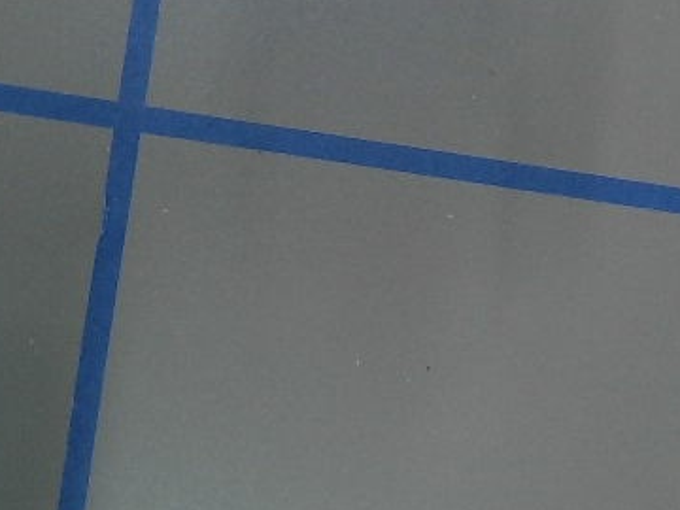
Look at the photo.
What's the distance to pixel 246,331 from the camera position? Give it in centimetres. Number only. 32.8
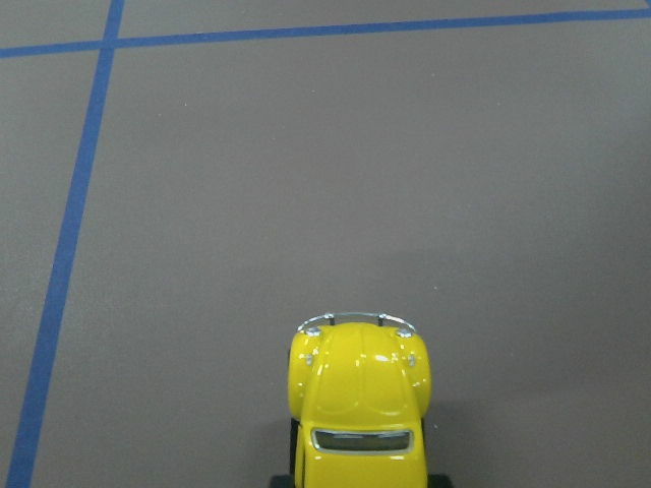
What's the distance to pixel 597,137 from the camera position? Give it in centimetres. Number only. 25.3
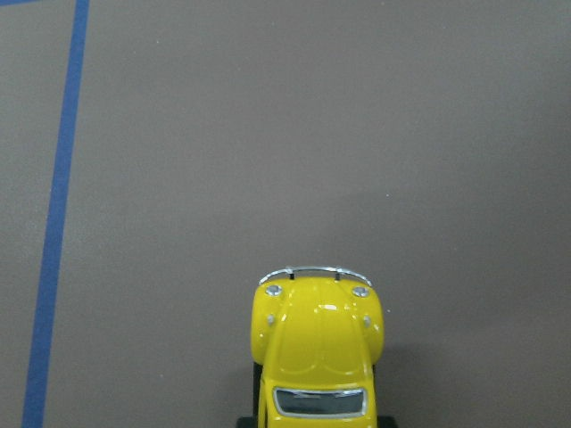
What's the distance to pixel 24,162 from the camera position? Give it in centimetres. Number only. 24.7
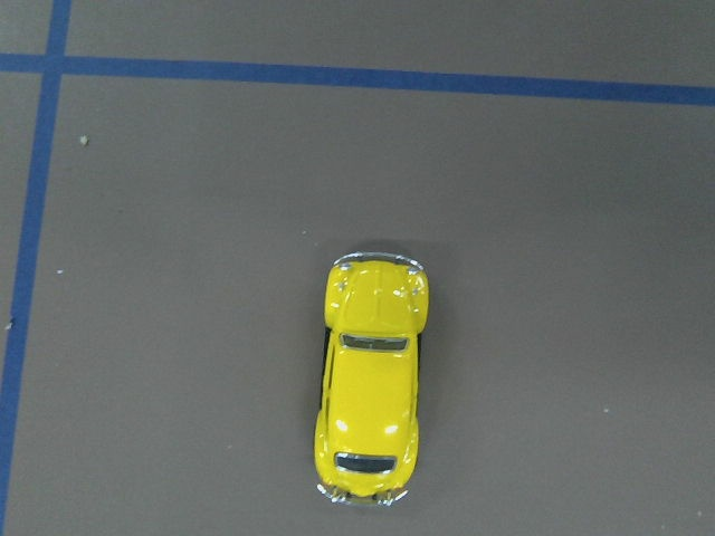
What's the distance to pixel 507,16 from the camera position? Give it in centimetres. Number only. 27.5
